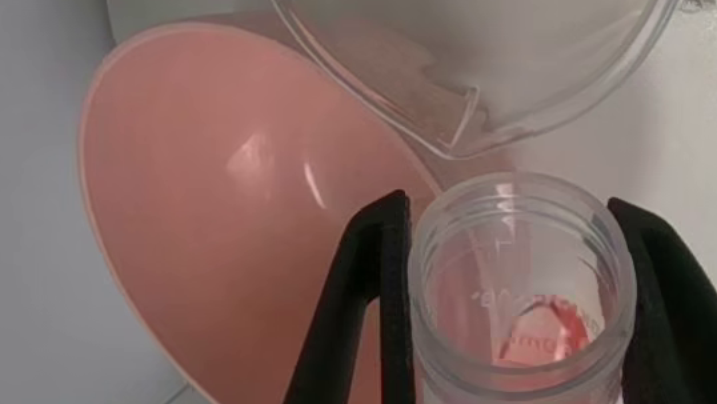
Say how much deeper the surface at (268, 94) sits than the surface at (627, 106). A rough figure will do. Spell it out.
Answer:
Five centimetres
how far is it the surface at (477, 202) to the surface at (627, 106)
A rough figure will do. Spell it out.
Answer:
Fourteen centimetres
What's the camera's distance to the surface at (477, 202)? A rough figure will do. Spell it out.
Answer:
Twelve centimetres
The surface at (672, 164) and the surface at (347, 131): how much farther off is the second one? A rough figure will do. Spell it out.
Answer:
Five centimetres
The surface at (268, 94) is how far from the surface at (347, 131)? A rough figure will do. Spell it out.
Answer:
Three centimetres
